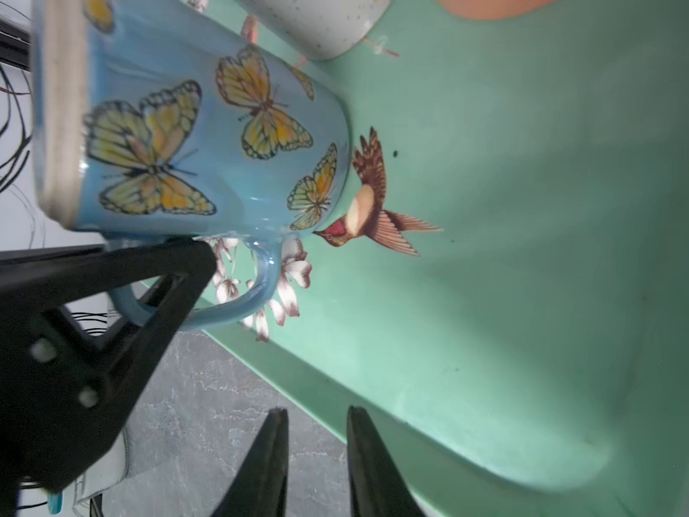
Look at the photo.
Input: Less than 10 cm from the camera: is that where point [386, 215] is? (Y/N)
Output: N
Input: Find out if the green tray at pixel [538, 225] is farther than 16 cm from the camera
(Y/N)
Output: N
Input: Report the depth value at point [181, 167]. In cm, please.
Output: Approximately 8.9 cm.
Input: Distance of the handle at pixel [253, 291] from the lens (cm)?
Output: Close to 14.5 cm.
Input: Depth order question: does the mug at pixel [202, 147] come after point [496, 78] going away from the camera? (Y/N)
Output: N
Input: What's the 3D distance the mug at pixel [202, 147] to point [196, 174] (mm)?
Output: I get 8 mm.
